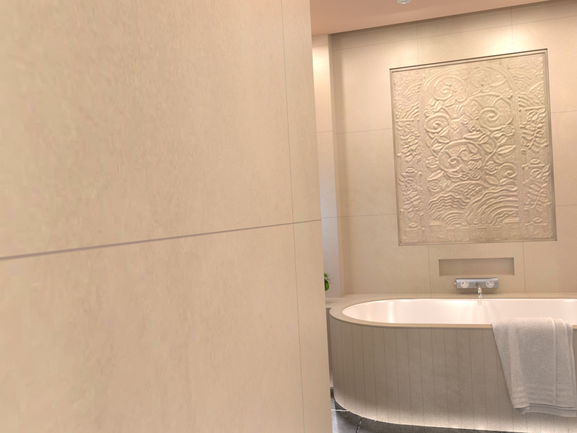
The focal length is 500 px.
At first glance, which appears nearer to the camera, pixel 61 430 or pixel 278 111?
pixel 61 430

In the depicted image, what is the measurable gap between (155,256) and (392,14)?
3.43 m

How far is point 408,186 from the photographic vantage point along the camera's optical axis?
3740mm

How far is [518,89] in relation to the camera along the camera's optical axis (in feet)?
11.5

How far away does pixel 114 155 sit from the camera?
343 mm

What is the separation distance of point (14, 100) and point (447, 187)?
3649mm

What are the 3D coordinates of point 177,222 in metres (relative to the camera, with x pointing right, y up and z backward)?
(-0.09, -0.01, -0.42)

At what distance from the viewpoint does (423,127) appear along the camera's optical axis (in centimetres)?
370

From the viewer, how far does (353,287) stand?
3.84m

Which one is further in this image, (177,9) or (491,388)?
(491,388)

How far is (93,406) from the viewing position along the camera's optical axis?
310mm

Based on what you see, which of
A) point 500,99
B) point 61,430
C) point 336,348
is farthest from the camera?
point 500,99

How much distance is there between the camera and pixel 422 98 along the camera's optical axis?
146 inches

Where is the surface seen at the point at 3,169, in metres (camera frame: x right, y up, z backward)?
(-0.14, 0.02, -0.25)

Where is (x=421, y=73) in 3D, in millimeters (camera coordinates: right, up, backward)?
(982, 1061, -3696)

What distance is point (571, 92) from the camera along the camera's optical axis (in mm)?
3401

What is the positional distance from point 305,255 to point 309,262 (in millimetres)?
29

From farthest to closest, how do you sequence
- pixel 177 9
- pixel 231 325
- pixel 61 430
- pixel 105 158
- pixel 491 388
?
pixel 491 388 → pixel 231 325 → pixel 177 9 → pixel 105 158 → pixel 61 430

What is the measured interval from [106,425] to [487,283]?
11.7 feet

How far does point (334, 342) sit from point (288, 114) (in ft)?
8.18

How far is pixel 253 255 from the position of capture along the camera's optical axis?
0.60 meters

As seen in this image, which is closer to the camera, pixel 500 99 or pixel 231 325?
pixel 231 325

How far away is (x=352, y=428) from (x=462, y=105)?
2.34m
